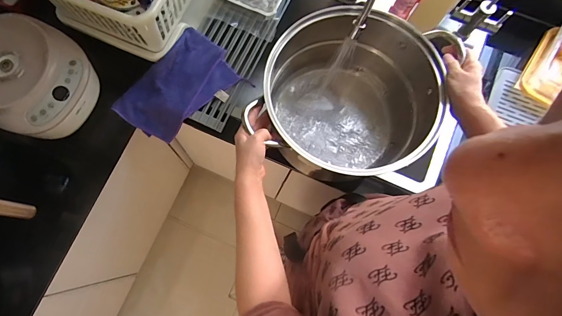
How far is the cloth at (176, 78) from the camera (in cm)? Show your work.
Edge pixels: (220, 47), (140, 130)
Real size ≈ 27.1 cm
Size in pixels = √((220 − 140)² + (130 − 47)²) = 115 px
Focal length ≈ 310 px
Depth = focal length × real size ÷ size in pixels = 310 × 27.1 ÷ 115 = 73.1 cm
